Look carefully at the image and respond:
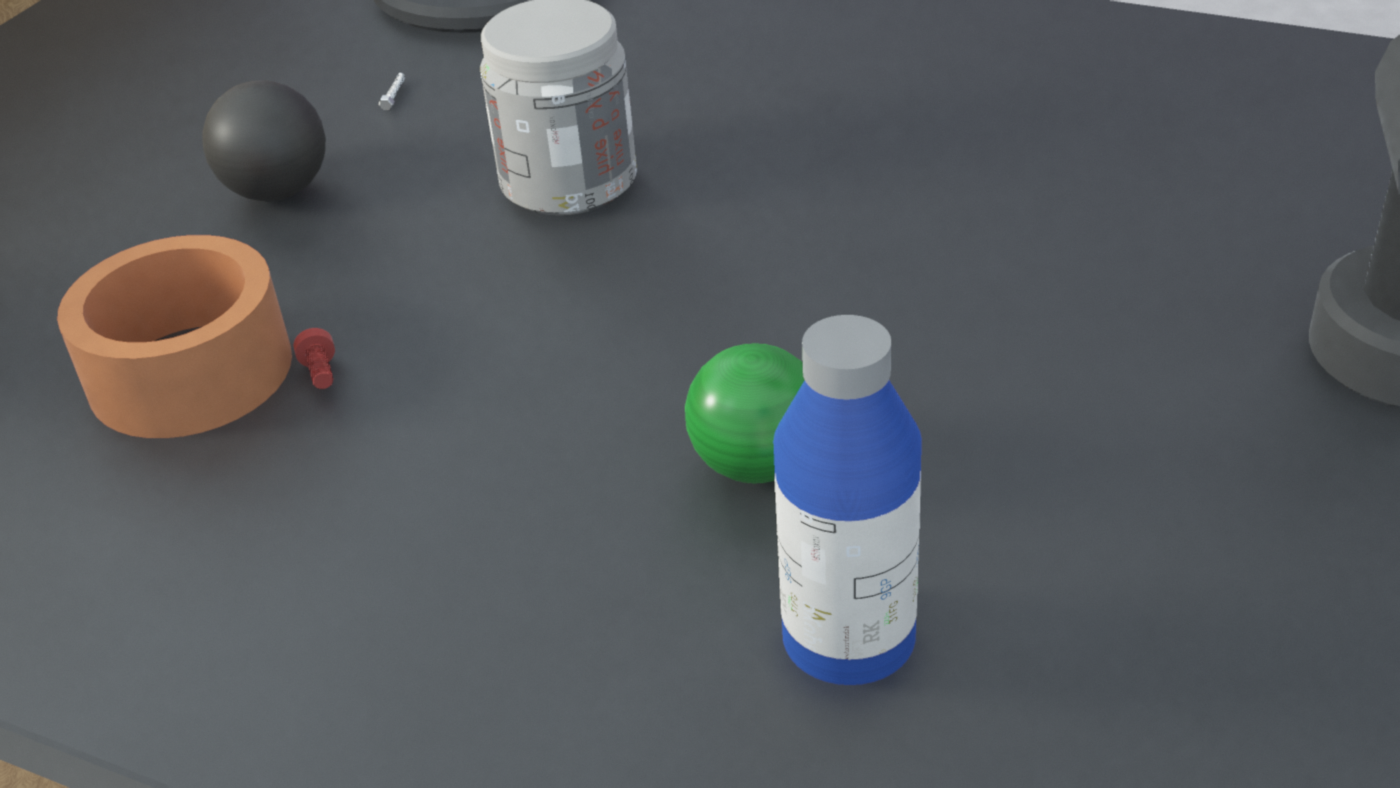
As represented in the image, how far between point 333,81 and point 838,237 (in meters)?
0.37

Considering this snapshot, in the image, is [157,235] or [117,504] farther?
[157,235]

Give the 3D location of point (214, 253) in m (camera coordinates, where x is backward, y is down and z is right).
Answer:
(-0.796, -0.069, -0.239)

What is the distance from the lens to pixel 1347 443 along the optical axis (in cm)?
70.6

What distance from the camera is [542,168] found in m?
0.86

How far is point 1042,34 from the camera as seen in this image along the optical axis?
1.01 metres

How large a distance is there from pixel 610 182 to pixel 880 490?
0.37m

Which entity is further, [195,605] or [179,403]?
[179,403]

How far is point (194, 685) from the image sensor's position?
2.103 feet

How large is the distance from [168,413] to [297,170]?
0.19 m

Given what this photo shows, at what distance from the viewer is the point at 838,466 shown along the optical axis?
21.79 inches

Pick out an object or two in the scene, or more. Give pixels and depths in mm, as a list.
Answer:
- bolt [389, 98]: 988 mm
- ball [742, 409]: 671 mm

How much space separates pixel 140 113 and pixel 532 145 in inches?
12.03

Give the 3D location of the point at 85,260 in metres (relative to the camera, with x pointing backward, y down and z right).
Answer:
(-0.883, -0.073, -0.336)

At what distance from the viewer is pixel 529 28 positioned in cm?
85.1

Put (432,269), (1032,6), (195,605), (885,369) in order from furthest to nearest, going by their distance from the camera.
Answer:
1. (1032,6)
2. (432,269)
3. (195,605)
4. (885,369)

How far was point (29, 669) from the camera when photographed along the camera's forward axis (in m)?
0.65

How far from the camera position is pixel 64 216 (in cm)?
92.0
